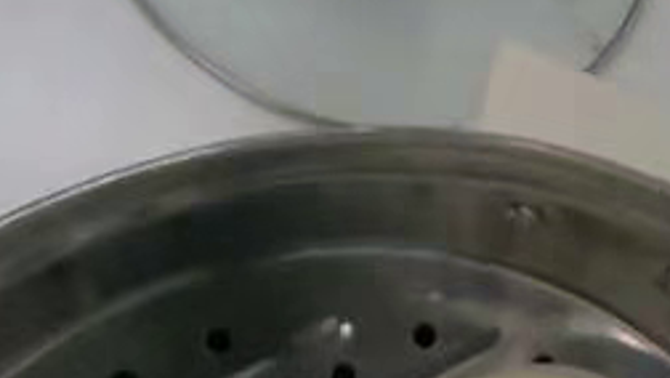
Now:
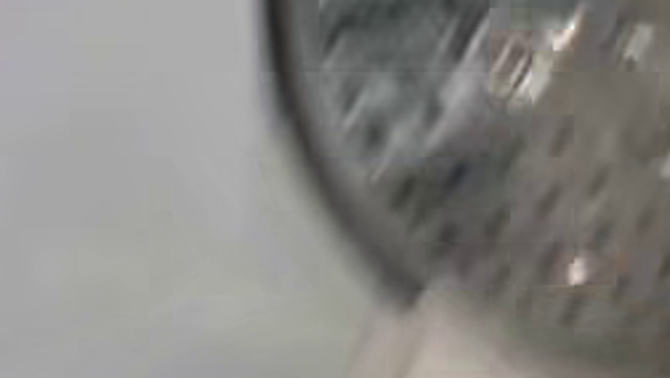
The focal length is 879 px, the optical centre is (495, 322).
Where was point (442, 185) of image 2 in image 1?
out of view
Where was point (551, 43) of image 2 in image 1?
out of view
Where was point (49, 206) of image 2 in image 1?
out of view
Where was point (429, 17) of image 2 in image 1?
out of view
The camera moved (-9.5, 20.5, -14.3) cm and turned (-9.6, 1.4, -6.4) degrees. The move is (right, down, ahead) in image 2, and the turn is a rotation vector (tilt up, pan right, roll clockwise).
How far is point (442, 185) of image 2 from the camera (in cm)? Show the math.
Same point in image 1: out of view, so can't triangulate
Estimated depth ≈ 35.1 cm
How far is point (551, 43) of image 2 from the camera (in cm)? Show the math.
Same point in image 1: out of view, so can't triangulate
Estimated depth ≈ 36.4 cm
